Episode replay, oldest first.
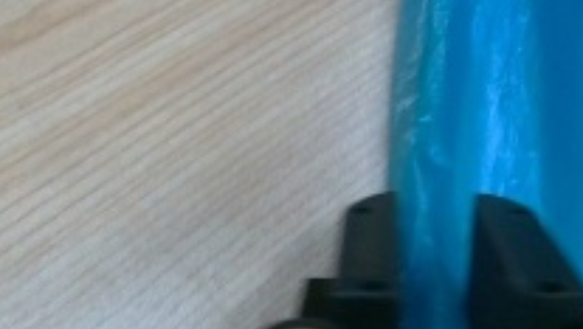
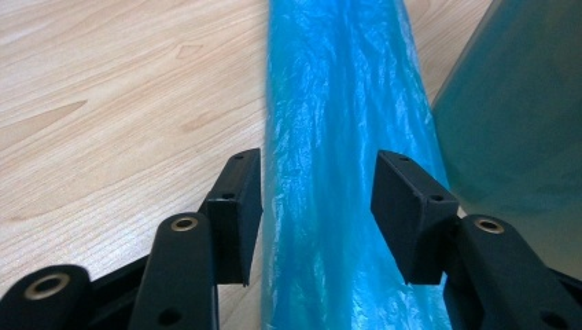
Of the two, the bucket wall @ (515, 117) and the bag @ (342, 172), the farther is the bag.
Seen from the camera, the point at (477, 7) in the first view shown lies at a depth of 13 cm.
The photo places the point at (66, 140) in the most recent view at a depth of 17 cm.
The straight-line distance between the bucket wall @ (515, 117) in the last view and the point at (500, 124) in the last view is 1 cm.
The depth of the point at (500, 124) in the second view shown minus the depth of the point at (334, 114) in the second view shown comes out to -6 cm.
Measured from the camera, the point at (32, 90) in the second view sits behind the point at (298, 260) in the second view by 3 cm.
